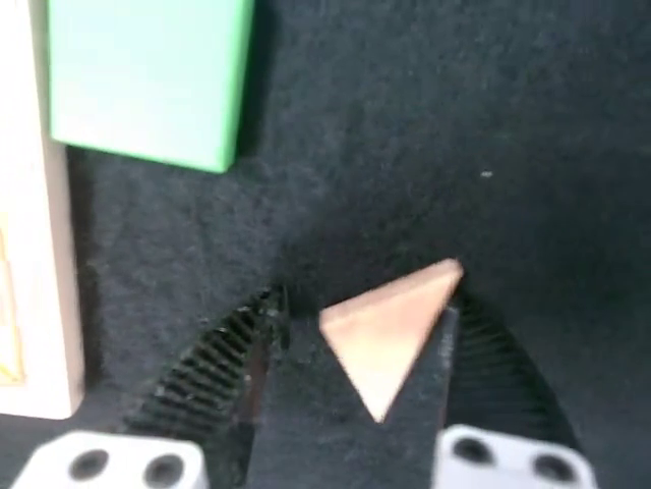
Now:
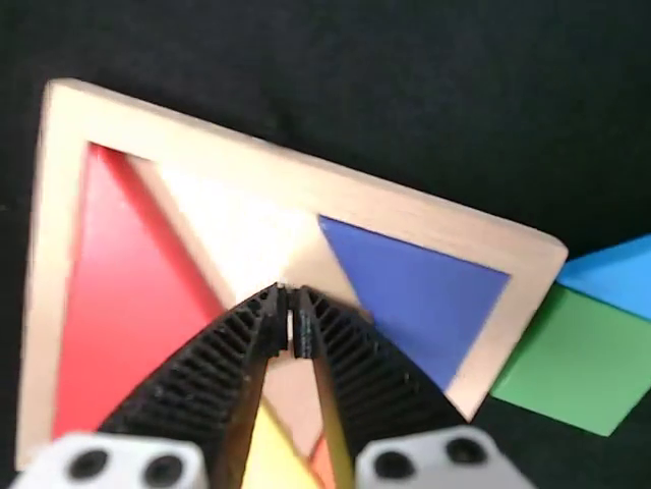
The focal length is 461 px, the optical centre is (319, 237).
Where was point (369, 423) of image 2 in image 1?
on the gripper
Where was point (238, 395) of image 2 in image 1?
on the gripper
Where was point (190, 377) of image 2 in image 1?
on the gripper
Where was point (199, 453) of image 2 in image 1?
on the gripper
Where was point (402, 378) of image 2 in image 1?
on the gripper
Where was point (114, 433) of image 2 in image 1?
on the gripper
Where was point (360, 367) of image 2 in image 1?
on the gripper
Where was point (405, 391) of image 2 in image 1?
on the gripper
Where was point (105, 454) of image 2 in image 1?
on the gripper
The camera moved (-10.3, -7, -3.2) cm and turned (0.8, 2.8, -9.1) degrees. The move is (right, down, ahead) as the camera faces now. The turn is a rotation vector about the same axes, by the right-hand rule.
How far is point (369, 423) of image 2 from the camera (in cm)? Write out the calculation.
Match in image 1: it moves with the camera, so can't triangulate
Estimated depth ≈ 8.4 cm
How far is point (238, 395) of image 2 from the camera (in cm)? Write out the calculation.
Match in image 1: it moves with the camera, so can't triangulate
Estimated depth ≈ 9.2 cm
